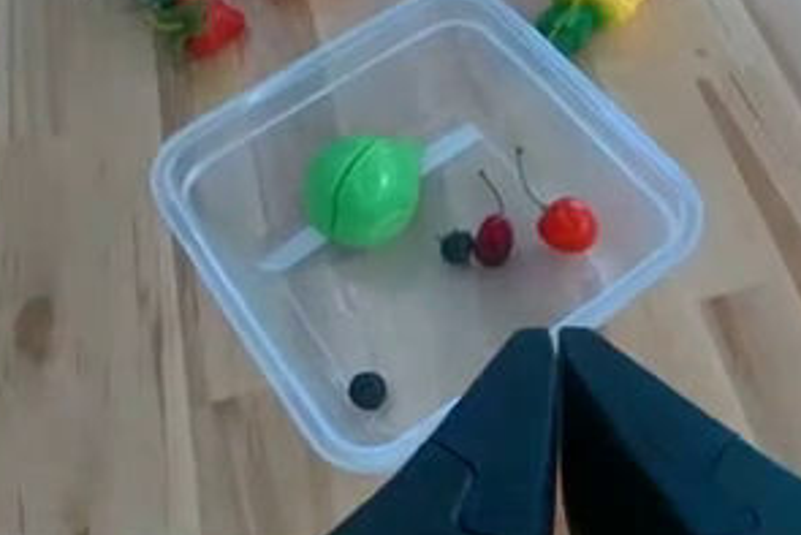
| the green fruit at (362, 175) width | 5 centimetres |
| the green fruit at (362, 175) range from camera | 38 centimetres |
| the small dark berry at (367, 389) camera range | 36 centimetres |
